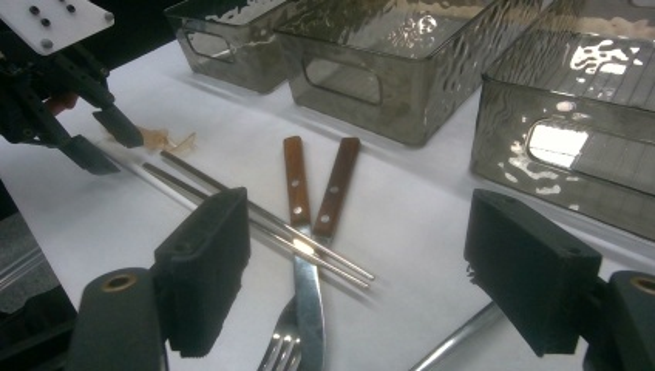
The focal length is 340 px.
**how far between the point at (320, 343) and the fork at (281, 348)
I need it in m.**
0.020

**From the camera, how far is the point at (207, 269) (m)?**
0.069

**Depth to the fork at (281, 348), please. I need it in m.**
0.173

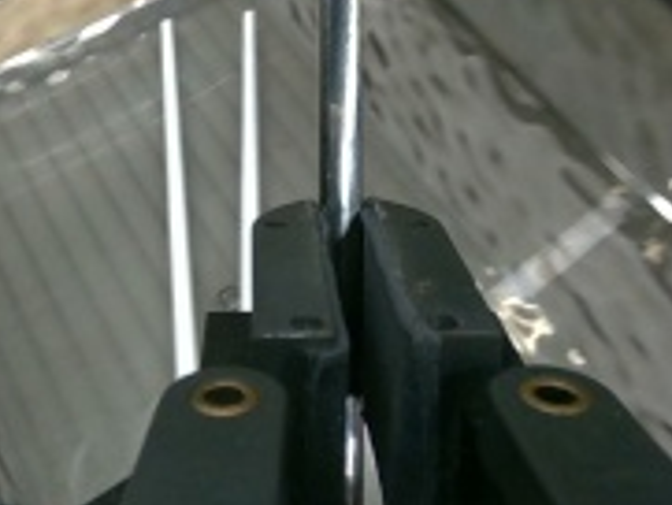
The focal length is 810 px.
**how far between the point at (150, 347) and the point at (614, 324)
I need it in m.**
0.130

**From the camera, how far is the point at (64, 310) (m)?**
0.239

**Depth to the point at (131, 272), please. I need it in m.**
0.245

